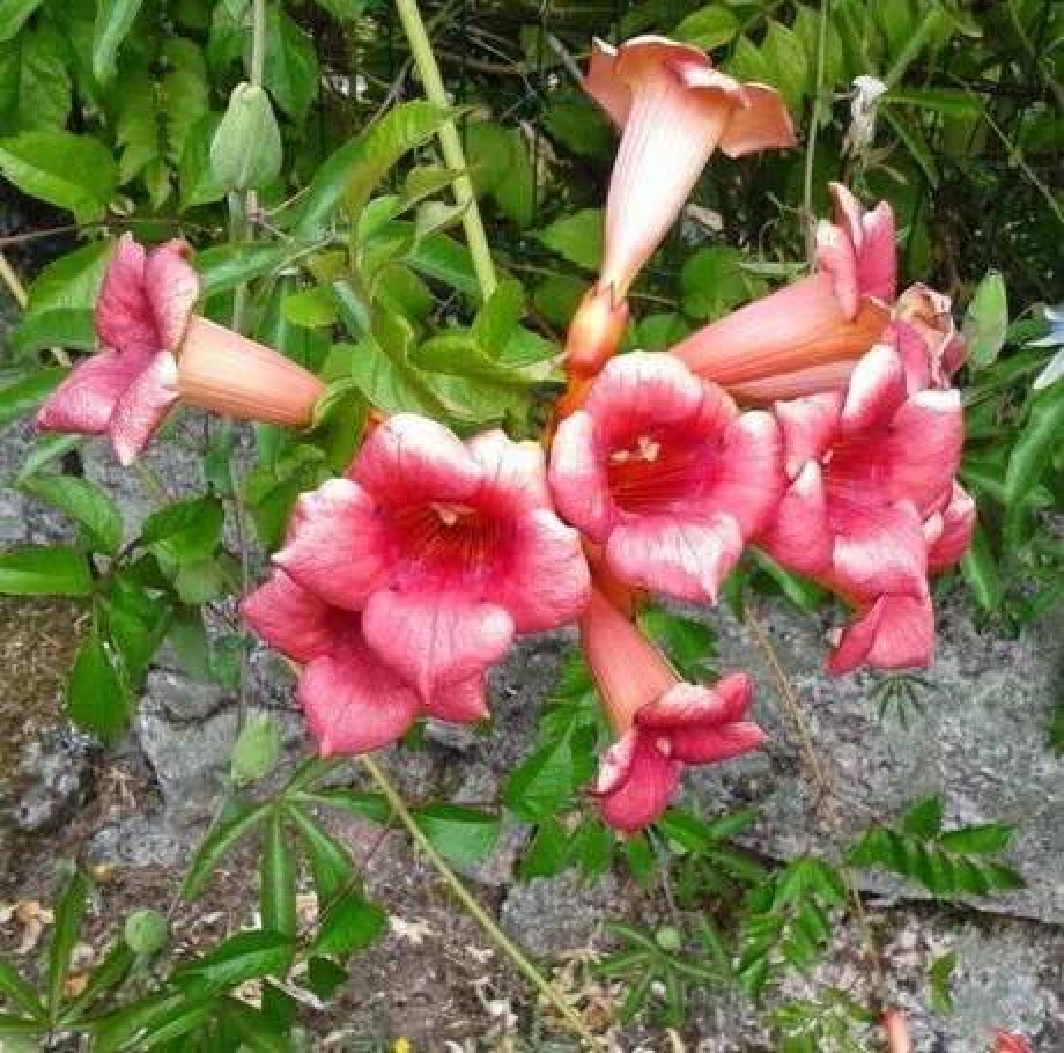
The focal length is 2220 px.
Using depth, how far is the cluster of pink flowers at (616, 468) from the flower petal at (436, 635)? Roughly is fine.
Answer: 5 cm.
Planning a pinch grasp: is the flower petal at (436, 635) narrower than the 3.6 cm finger gap? (yes/no)
Answer: Yes.
How wide must the gripper open to fit around the cluster of pink flowers at (616, 468)? Roughly is fine.
Answer: 17 cm.
